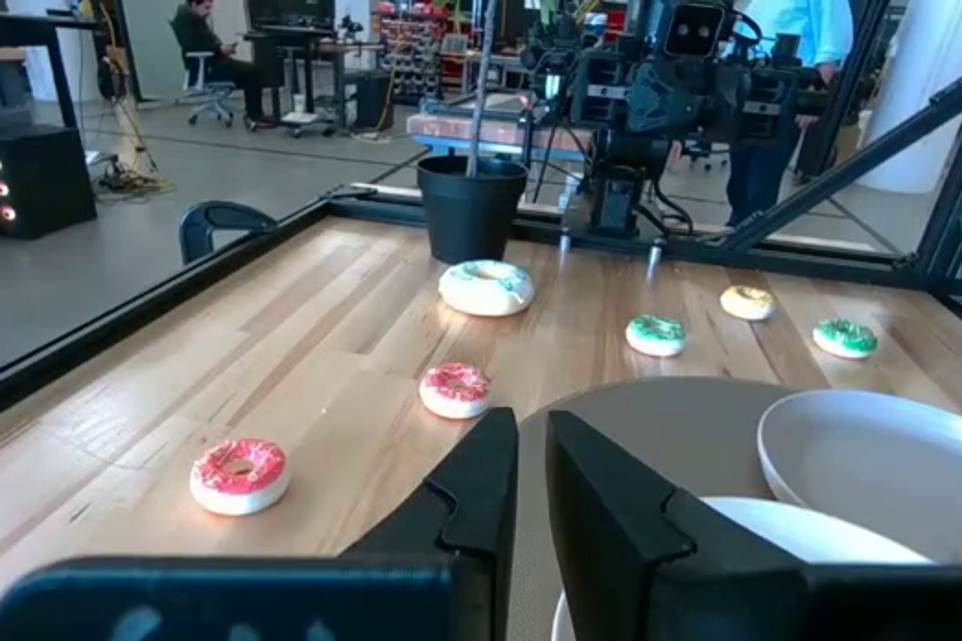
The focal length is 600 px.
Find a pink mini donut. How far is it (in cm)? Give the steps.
Pixel: (238, 479)
Endpoints: (190, 477), (288, 477)
Size in the image = 288 - 190 = 98 px
Physical size ≈ 5.1 cm
Depth = focal length × physical size / size in the image = 600 × 5.1 / 98 = 31.2 cm
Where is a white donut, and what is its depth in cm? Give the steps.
Pixel: (485, 286)
Endpoints: (439, 288), (533, 288)
Size in the image = 533 - 439 = 94 px
Physical size ≈ 9.1 cm
Depth = focal length × physical size / size in the image = 600 × 9.1 / 94 = 58.1 cm
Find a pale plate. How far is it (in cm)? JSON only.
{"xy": [891, 463], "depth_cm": 38.1}
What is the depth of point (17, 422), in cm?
37.8
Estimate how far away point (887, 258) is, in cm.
72.4
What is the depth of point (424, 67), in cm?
456.1
